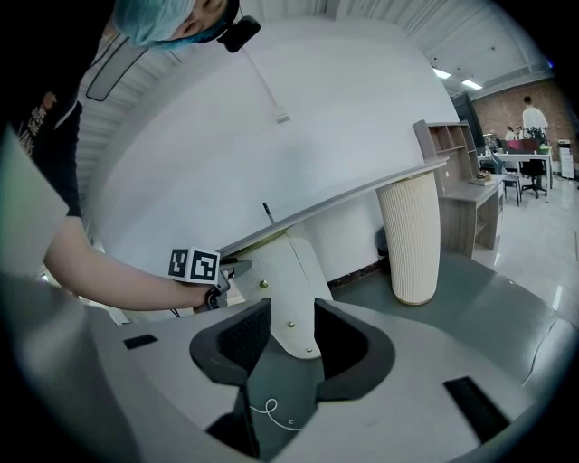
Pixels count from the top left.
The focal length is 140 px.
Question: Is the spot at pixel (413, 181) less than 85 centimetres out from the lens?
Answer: yes

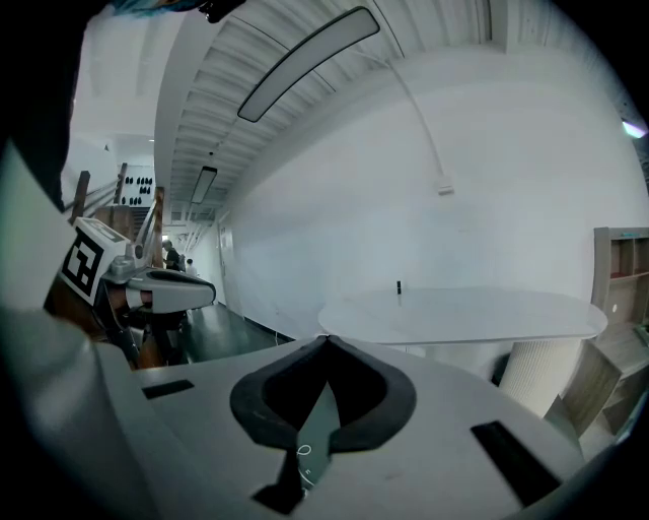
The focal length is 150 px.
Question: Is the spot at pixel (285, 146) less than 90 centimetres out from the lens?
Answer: no

